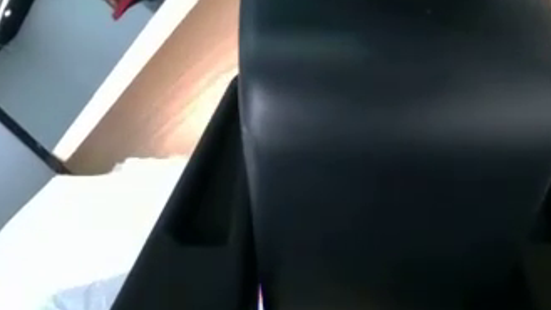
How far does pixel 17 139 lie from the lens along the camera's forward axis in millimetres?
618

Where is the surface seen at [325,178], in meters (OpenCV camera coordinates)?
(0.006, 0.003, 0.063)

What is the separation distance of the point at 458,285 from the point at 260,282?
0.029 meters

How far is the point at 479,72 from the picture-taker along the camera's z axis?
0.056 meters

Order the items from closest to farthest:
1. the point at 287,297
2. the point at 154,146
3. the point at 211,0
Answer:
the point at 287,297, the point at 211,0, the point at 154,146

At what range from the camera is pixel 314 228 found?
2.75 inches

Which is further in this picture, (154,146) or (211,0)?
(154,146)

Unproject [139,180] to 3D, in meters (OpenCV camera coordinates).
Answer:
(-0.068, 0.012, 0.288)

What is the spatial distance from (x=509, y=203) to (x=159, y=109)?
0.590m

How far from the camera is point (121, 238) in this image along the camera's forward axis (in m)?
0.317

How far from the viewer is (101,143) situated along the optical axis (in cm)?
62.2

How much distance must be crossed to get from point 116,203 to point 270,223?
0.806 ft

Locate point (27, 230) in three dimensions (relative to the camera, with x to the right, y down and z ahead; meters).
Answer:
(-0.136, 0.041, 0.320)

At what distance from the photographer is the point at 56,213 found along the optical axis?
0.317 meters

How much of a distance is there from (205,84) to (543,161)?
21.07 inches

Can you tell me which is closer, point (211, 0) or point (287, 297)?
point (287, 297)

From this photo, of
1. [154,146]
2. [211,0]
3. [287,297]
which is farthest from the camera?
[154,146]

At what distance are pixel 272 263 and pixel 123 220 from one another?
0.806 feet

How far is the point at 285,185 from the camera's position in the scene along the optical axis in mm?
65

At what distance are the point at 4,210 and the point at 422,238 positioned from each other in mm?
683

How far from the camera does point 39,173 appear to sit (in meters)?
0.626

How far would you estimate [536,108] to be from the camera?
0.056 m

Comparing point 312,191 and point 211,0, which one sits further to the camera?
point 211,0
